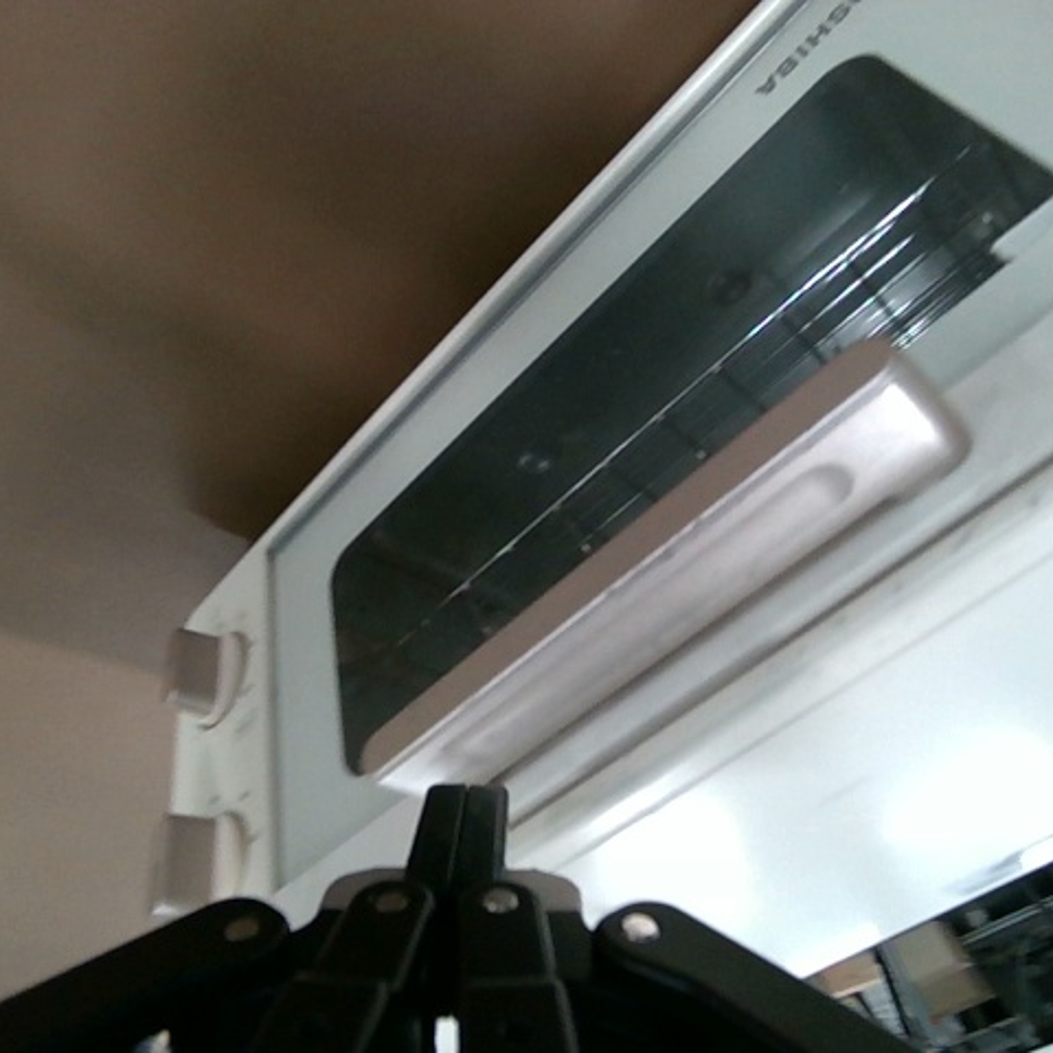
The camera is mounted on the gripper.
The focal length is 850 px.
If the oven door at (371, 494) is tapped gently on its right side as the camera sees it, so it shifts a bit, are the silver bar handle at (698, 560) and the oven door at (371, 494) further apart or closer together afterwards? further apart
Which is horizontally closer to the image's left edge, the silver bar handle at (698, 560) or the oven door at (371, 494)? the oven door
Of the silver bar handle at (698, 560) and the oven door at (371, 494), is the silver bar handle at (698, 560) the one that isn't nearer the camera? no
